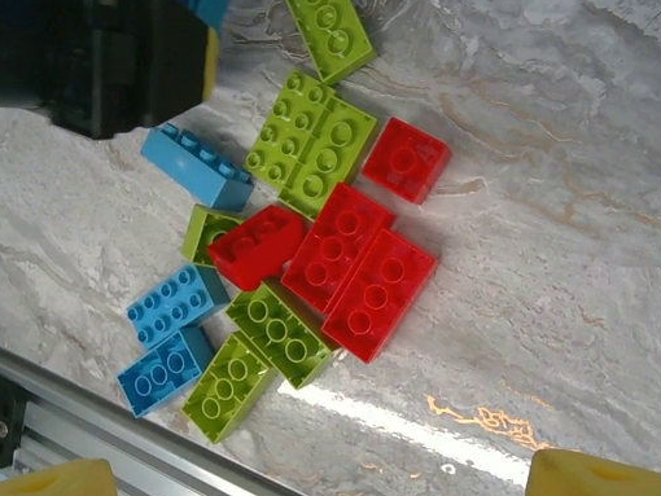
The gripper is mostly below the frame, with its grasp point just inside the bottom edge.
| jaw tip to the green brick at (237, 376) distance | 21.2 cm |
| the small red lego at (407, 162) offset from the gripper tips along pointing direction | 18.5 cm |
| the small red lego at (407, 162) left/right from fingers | right by 4.6 cm |
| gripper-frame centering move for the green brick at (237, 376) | left by 4.6 cm; down by 10.4 cm |
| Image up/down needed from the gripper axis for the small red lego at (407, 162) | up |
